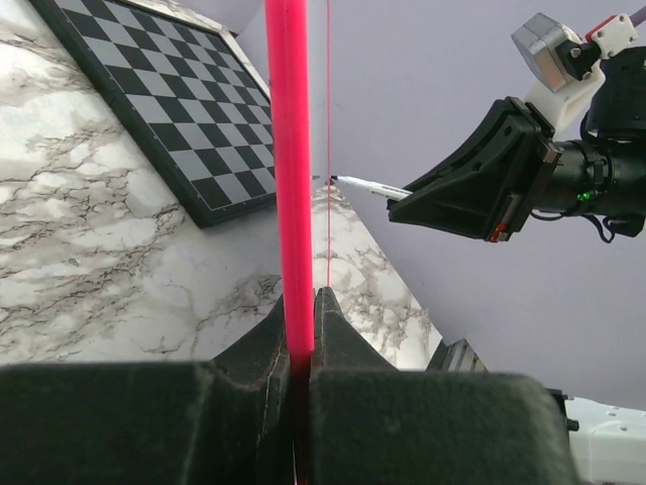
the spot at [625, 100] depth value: 0.30 m
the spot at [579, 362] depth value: 0.64 m
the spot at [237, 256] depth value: 0.40 m
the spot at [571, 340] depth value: 0.64 m
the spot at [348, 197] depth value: 0.72 m
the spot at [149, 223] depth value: 0.34 m
